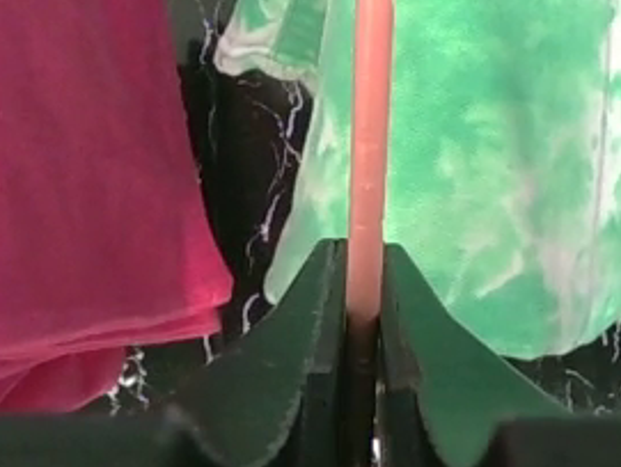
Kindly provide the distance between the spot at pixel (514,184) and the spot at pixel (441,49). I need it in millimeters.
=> 36
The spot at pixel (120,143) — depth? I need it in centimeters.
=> 35.6
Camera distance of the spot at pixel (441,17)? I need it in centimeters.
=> 20.5
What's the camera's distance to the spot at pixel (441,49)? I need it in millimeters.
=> 204
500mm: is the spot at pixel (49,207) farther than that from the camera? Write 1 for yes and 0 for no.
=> 0
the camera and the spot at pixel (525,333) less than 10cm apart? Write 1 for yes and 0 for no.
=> 0
